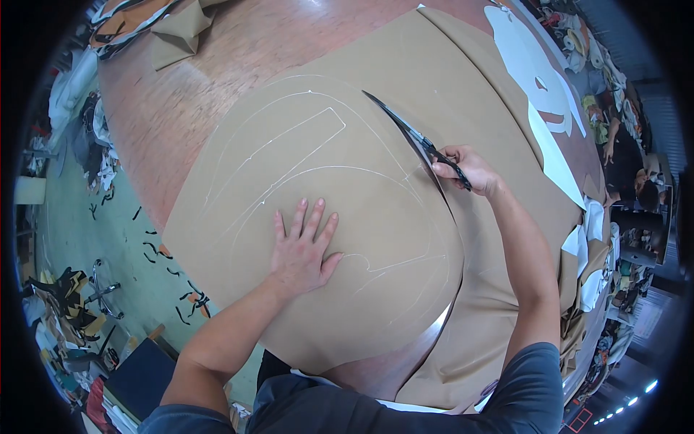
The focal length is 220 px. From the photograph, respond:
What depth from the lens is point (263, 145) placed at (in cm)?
38.3

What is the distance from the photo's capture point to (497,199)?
1.104 ft

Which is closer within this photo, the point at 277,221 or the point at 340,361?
the point at 277,221

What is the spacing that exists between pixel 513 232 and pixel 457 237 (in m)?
0.187

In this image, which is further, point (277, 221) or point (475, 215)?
point (475, 215)

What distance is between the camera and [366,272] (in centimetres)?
45.3

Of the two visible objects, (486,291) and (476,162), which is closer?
(476,162)

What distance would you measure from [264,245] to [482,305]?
572 millimetres

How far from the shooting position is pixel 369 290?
0.458 meters

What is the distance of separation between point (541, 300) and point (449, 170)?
27.5cm

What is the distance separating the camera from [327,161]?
414 mm

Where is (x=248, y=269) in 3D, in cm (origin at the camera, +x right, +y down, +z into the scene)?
(-21.2, 9.3, 40.5)

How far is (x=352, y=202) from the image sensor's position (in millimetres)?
432

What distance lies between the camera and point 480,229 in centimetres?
49.7

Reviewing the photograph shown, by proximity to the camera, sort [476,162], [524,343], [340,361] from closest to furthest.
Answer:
[524,343], [476,162], [340,361]

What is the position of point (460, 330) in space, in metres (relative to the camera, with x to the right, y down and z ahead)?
(0.296, 0.300, 0.514)

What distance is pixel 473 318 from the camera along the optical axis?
1.689ft

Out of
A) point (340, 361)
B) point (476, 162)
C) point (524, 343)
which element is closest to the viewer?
point (524, 343)

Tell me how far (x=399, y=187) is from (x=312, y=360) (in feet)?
1.454

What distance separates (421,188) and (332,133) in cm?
21.9

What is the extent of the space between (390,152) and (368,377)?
566mm

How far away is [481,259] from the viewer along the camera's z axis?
504 millimetres

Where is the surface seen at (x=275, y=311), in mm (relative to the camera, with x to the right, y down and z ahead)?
(-134, 151, 343)
